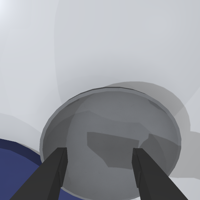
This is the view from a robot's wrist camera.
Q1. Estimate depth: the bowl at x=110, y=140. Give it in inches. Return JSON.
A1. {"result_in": 8.6}

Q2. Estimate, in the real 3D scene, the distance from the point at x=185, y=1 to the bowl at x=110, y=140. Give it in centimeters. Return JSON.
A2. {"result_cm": 16.0}

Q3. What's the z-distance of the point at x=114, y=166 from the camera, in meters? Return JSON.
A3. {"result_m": 0.228}

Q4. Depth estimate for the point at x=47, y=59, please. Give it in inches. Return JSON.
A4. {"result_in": 7.2}

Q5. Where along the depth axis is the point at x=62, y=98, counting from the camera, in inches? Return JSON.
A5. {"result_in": 7.9}

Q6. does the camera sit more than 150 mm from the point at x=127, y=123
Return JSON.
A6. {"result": true}

